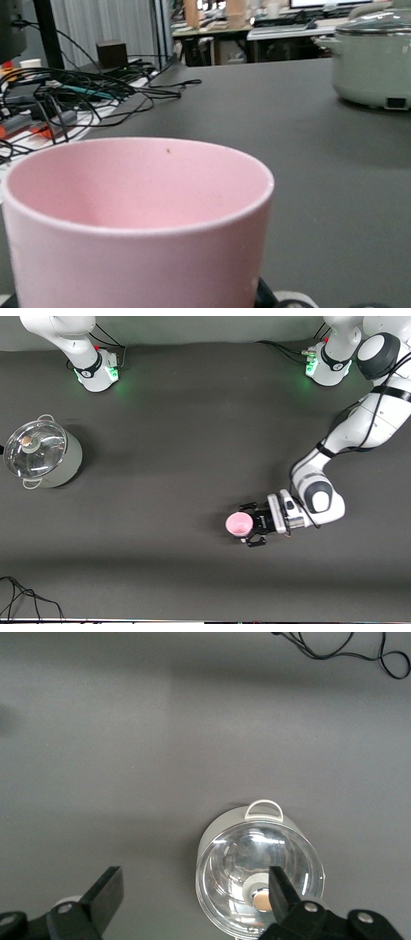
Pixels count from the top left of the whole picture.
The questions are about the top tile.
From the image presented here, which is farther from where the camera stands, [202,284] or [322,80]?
[322,80]

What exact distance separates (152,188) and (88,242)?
0.068 metres

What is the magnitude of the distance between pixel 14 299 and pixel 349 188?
1.345 ft

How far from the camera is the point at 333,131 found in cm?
65.1

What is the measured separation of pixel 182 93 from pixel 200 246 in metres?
0.942

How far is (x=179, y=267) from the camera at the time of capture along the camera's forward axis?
0.084 metres

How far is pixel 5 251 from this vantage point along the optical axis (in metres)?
0.398

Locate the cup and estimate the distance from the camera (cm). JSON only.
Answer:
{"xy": [139, 260], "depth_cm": 8.1}

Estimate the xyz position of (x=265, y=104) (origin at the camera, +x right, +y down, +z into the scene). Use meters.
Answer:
(0.123, -0.103, 0.835)

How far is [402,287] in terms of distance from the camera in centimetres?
31.7

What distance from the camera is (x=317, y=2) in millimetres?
2626

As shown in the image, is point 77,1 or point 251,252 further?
point 77,1

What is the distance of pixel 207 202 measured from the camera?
14.0cm

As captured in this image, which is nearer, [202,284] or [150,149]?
[202,284]

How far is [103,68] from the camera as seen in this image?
4.024 ft

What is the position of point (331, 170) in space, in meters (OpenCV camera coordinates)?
(0.157, 0.019, 0.519)

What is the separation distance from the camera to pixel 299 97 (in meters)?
0.877

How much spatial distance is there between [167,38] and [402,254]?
3.756ft
